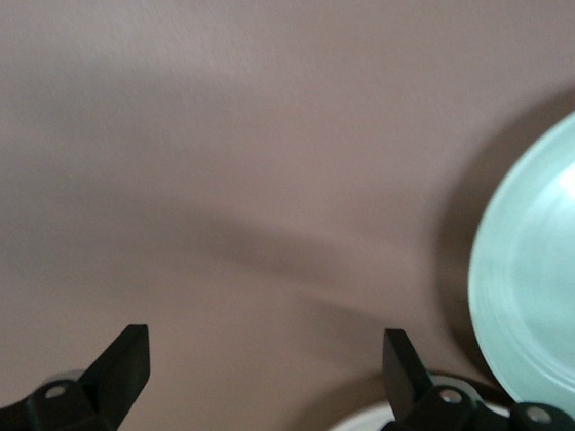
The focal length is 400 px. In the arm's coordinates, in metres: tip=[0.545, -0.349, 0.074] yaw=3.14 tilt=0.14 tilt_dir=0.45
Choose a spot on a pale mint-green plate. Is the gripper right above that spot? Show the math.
Pale mint-green plate: pixel (542, 272)
Where the gripper would land: (290, 281)
Offset right in the image ≈ 0.138 m
Offset up in the image ≈ 0.011 m
Image right, in the arm's axes = (cos(yaw), sin(yaw)) = (cos(3.14), sin(3.14)) = (-1.000, 0.002)
Image up, in the arm's axes = (-sin(yaw), cos(yaw)) = (-0.002, -1.000)
Move = offset right · image right + offset up · image up = 0.138 · (-1.000, 0.002) + 0.011 · (-0.002, -1.000) = (-0.138, -0.011) m
Goal = tip + move = (0.545, -0.349) + (-0.138, -0.011) = (0.407, -0.360) m
Distance to move = √((-0.138)² + (-0.011)²) = 0.138 m
Lined up (within 0.02 m)? 0.138 ≥ 0.02, so no
